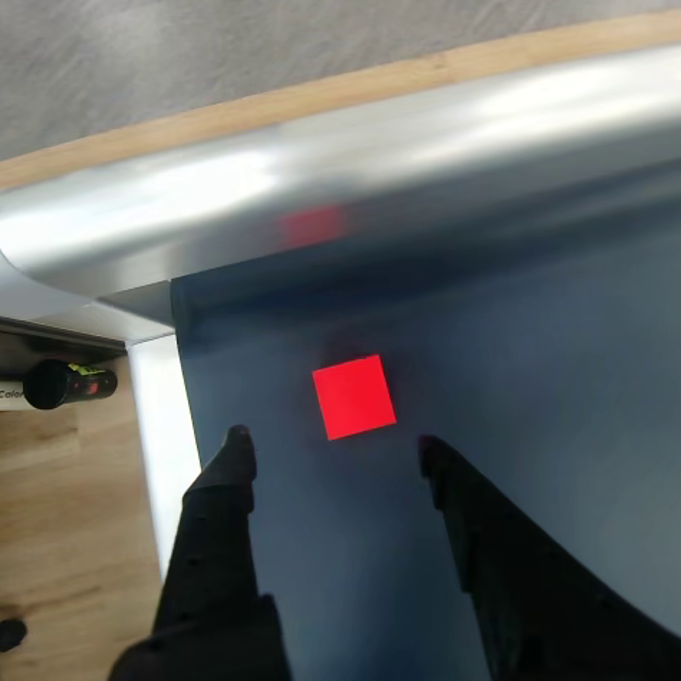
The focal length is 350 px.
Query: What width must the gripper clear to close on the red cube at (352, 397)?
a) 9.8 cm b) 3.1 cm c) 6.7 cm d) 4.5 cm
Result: b) 3.1 cm
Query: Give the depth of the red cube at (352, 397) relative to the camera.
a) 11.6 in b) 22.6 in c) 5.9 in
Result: c) 5.9 in
